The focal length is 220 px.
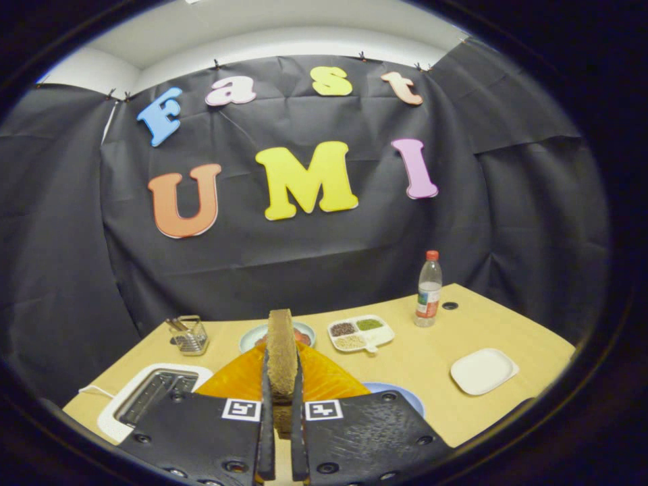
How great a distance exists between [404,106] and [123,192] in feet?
4.39

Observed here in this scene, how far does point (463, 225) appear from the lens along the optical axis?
2.894ft

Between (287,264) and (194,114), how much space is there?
2.797ft

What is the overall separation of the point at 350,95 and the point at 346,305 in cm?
105.7

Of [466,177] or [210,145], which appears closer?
[210,145]

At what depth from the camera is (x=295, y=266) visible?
79.5cm

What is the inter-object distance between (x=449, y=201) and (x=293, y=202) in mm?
701

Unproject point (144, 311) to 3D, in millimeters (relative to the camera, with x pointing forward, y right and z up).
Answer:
(647, -760, -343)

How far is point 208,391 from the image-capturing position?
0.06 metres

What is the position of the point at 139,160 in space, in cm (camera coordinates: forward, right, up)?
(60.6, -76.8, 42.7)

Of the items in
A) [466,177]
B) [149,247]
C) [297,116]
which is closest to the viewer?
[149,247]

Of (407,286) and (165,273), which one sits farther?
(407,286)

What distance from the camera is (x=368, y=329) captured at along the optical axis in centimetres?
53.4

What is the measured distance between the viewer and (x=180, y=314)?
0.71 m

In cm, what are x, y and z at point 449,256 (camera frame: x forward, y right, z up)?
(89.8, 59.6, -6.9)

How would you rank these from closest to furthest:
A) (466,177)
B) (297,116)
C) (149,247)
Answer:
1. (149,247)
2. (297,116)
3. (466,177)

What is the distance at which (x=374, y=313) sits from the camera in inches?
25.62

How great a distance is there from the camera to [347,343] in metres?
0.48

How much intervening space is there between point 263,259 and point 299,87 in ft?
2.88

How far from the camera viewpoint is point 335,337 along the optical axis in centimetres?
51.8

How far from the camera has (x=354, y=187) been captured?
81.2 cm

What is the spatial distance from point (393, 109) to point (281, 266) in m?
0.96

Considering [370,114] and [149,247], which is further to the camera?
[370,114]
